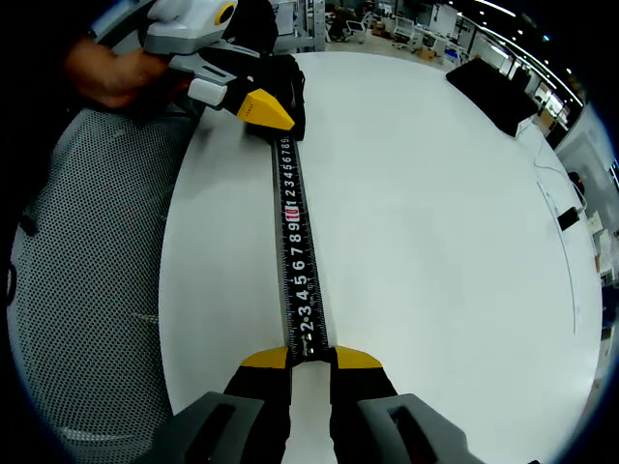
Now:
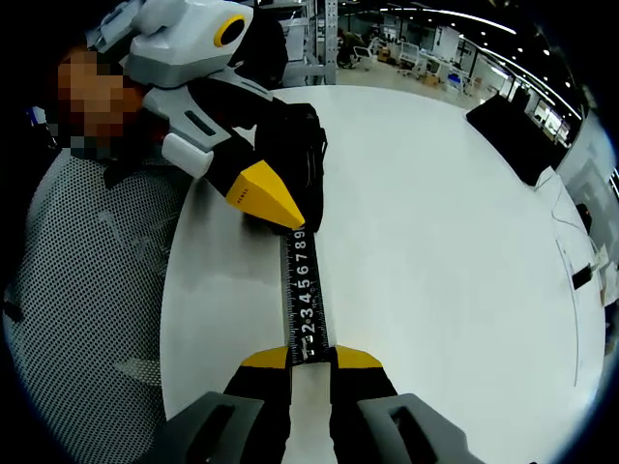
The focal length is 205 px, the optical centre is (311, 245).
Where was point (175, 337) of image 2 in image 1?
[181, 233]
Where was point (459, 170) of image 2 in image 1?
[433, 112]
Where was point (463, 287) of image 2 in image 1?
[435, 188]
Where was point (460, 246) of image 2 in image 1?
[430, 159]
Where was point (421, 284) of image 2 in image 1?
[393, 180]
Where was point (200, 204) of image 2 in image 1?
[208, 138]
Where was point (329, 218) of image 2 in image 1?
[314, 136]
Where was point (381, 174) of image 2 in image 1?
[359, 109]
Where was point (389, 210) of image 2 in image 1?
[364, 131]
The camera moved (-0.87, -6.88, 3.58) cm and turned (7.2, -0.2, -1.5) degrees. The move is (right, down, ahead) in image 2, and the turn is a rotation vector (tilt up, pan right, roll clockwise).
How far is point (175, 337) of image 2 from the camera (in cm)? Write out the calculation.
In image 1: (181, 233)
Lens distortion: too large to triangulate
Depth by eye ≈ 12.8 cm
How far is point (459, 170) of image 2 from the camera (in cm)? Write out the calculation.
In image 1: (433, 112)
Lens distortion: too large to triangulate
Depth by eye ≈ 21.3 cm
